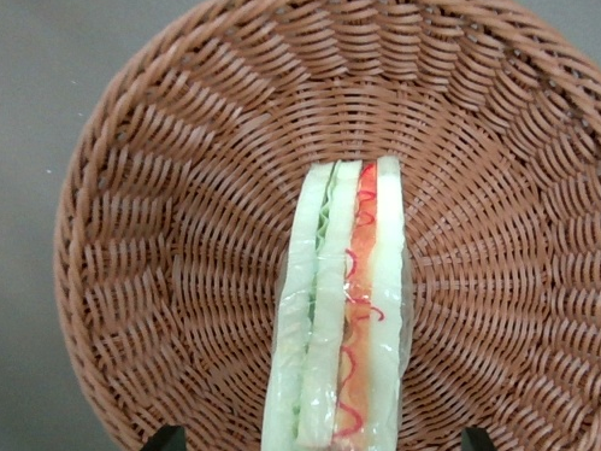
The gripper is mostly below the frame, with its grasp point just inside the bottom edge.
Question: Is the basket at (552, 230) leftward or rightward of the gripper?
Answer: Right.

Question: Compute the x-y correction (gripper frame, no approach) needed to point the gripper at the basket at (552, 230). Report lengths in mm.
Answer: 116 millimetres to the right and 66 millimetres up.

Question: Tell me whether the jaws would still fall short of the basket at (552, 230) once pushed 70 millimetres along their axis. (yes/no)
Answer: Yes.

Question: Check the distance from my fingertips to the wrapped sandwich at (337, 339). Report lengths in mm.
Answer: 35 millimetres.

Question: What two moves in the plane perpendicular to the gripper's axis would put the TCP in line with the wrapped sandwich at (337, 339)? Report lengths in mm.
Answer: 3 millimetres to the right and 29 millimetres up.

